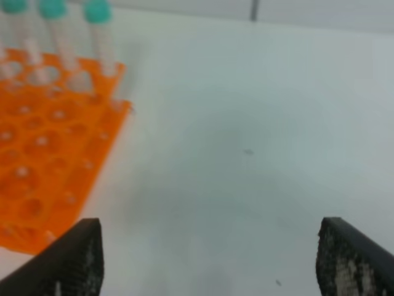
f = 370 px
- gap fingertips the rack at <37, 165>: 7.8 inches
